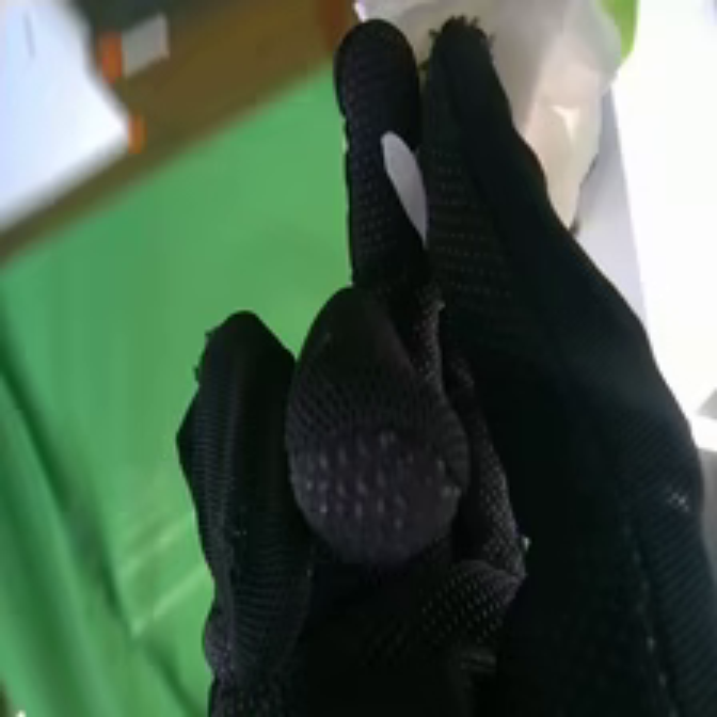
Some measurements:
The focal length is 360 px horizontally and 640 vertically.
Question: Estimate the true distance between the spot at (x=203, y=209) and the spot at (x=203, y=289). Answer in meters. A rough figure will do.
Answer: Estimated: 0.13 meters.

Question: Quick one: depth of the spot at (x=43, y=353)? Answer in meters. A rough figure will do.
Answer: The depth is 1.01 meters.

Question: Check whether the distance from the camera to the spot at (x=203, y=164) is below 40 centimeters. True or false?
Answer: false

